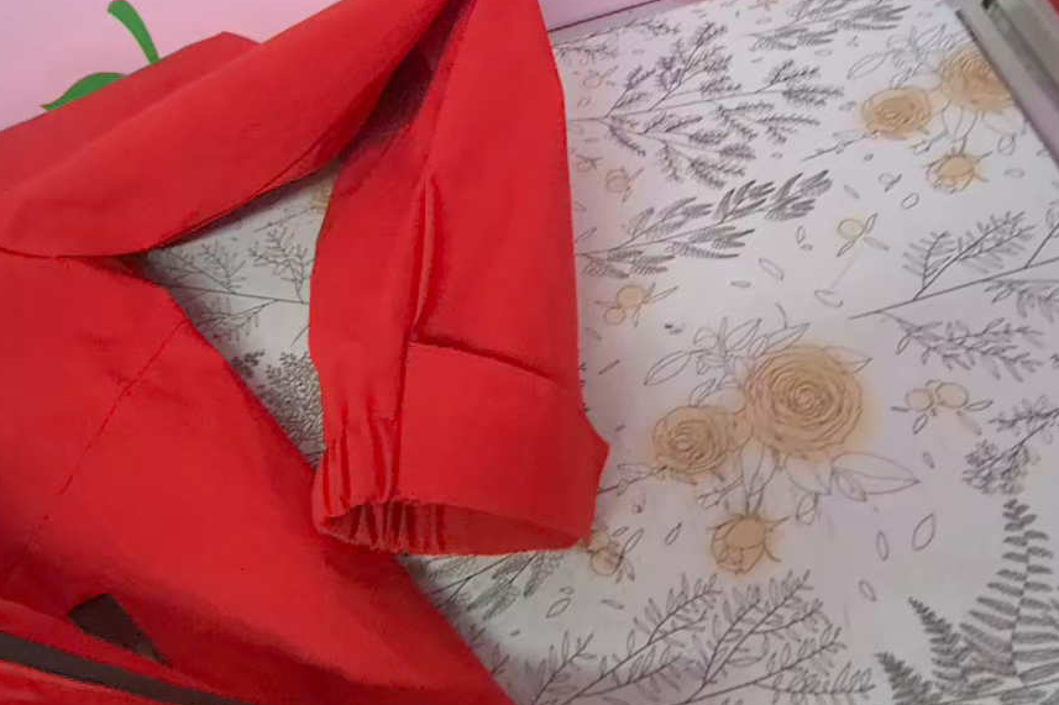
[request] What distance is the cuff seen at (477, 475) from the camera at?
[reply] 257 mm.
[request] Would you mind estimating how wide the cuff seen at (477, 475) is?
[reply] 91 mm.
